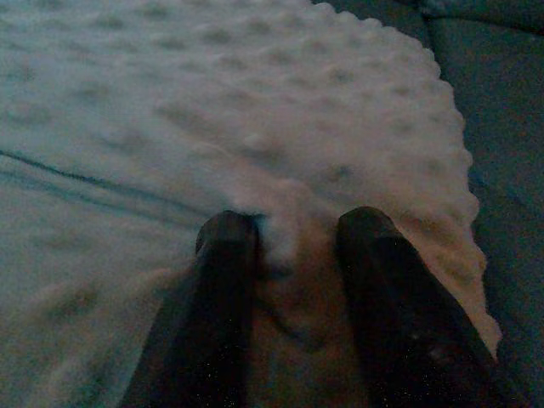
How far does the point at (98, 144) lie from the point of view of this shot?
10.0 cm
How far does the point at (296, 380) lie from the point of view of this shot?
7.9 cm
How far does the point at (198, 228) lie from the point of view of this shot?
9.5 cm
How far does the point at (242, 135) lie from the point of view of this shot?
10.9 cm
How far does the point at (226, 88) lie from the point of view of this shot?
12.9 cm
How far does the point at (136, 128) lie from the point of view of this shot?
10.3 cm
